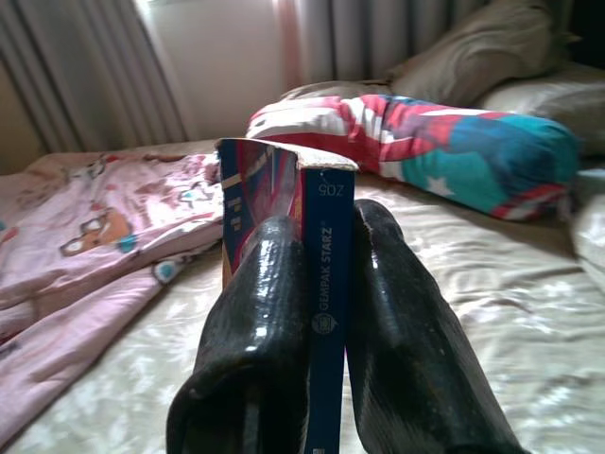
From where this photo was taken, how far away is the point at column 378, row 286? [cm] -> roughly 6.4cm
Say whether the thin book near column 326, row 284 sits closer to the lens than the point at column 131, row 166 does. -> yes
Which is the far one, the point at column 364, row 101 or the point at column 24, row 78? -> the point at column 24, row 78
Camera-to-point at column 466, row 134 range? [cm] -> roughly 77.4cm
What's the range from the camera to the point at column 112, row 217? [cm] -> roughly 98.2cm
Compute the depth of the point at column 447, row 62 in camera coordinates. [cm] -> roughly 104.1cm
